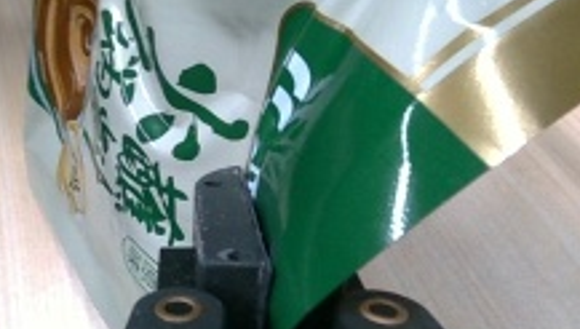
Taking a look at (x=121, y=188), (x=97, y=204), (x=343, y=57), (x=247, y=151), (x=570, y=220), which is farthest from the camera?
(x=570, y=220)

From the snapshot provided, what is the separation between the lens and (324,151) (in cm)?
7.3

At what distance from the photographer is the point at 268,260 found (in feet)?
0.253

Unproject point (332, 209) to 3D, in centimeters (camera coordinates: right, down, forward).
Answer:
(0.5, 0.5, 7.0)

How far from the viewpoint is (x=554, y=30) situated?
2.40 inches

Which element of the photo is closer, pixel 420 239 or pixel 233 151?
pixel 233 151

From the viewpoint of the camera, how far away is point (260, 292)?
76 mm

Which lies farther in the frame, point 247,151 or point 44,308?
point 44,308

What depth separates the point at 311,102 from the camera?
77mm

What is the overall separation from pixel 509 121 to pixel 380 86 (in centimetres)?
1.4

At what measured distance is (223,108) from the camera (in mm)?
100

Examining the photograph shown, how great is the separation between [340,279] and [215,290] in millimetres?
17

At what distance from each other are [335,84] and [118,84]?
68 millimetres

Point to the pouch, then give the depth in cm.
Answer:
(225, 52), 9.5 cm

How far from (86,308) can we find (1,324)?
0.098 feet

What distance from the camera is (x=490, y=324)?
0.515 feet

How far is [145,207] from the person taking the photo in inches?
4.66

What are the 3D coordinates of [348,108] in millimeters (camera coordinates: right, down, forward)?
(7, -7, 70)
